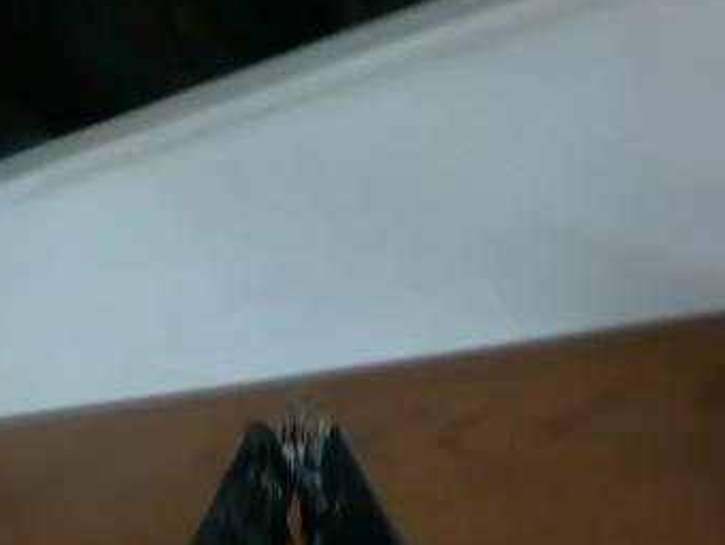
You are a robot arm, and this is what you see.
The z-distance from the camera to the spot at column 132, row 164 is 645 millimeters.
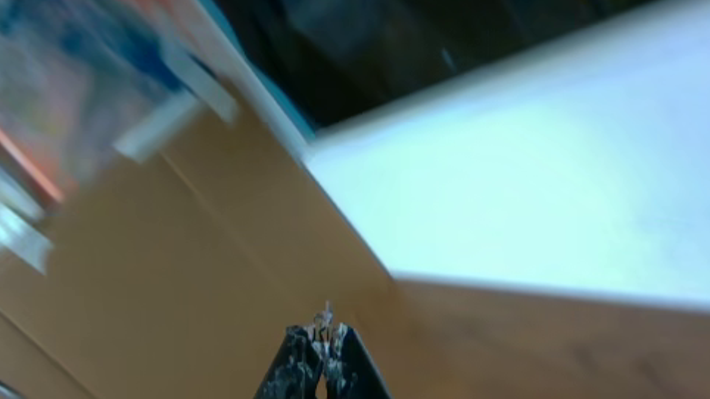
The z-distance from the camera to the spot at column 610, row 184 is 608 millimeters.
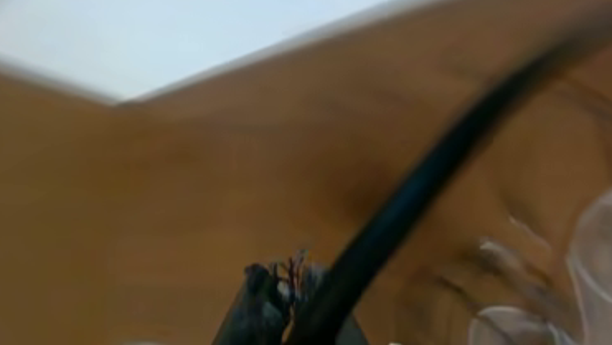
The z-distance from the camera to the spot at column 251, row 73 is 862 millimeters.
